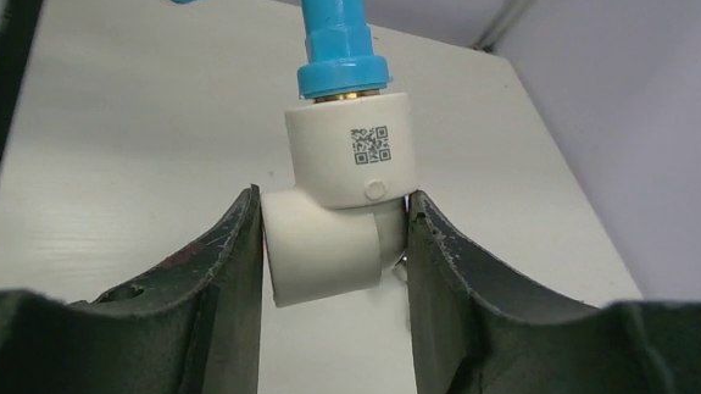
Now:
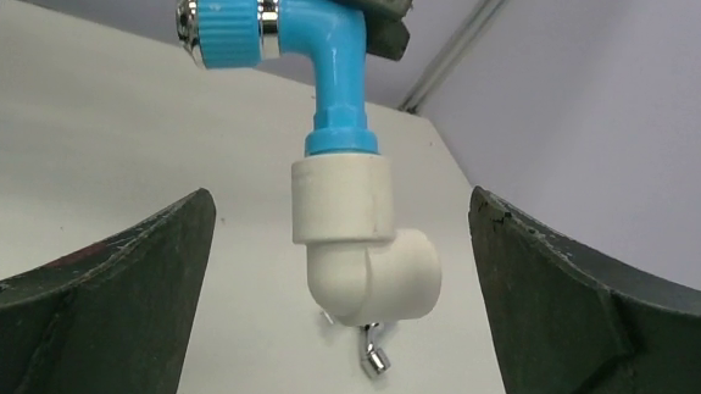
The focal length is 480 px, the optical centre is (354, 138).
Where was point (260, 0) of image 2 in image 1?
moved
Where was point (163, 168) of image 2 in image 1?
[213, 121]
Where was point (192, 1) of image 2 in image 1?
moved
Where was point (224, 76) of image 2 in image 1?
[281, 19]
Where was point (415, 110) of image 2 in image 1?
[491, 48]
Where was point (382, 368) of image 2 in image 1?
hidden
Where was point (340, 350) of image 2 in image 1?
[386, 310]
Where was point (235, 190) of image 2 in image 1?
[286, 142]
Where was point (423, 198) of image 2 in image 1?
[492, 147]
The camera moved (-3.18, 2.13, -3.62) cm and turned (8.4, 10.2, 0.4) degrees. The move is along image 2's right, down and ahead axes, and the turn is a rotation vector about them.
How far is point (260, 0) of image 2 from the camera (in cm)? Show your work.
Match in image 1: it moved, so can't triangulate
Estimated depth ≈ 17.6 cm
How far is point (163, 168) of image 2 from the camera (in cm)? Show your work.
Match in image 1: (213, 121)
Lens distortion: small
With the camera's turn undone = (213, 121) rotated by (-8.4, -10.2, -0.4) degrees = (113, 195)
Shift in x = 113 - 163 = -50 px
Pixels from centre = 113 - 354 = -241 px
Depth = (focal length · move right - pixels from centre · move ahead) / shift = (480 · (-3.18) - (-241) · (-3.62)) / (-50) = (-1526.4 - 872.42) / (-50) = -2398.82 / (-50) = 48.0 cm
